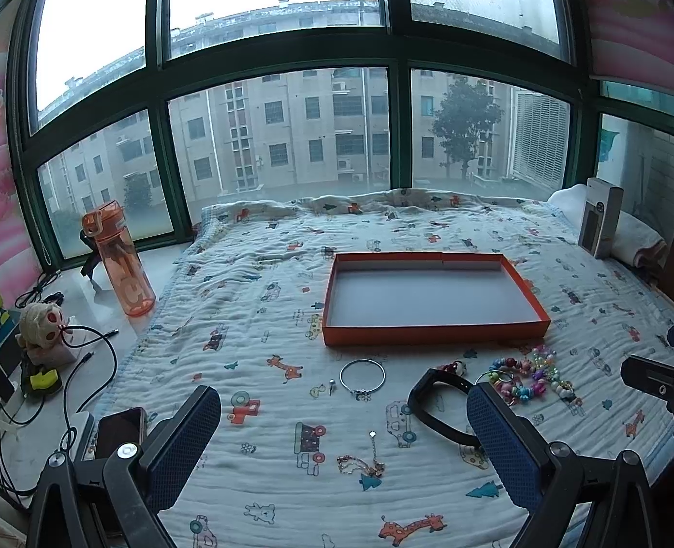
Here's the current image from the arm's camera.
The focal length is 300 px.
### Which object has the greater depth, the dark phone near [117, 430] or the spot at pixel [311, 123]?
the spot at pixel [311, 123]

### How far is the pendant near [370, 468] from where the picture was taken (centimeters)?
21.9cm

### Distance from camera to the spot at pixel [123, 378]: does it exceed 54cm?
no

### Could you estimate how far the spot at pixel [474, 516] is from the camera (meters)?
0.159m

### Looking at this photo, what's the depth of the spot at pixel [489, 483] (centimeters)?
18.4cm

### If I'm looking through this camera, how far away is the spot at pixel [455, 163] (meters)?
0.753m

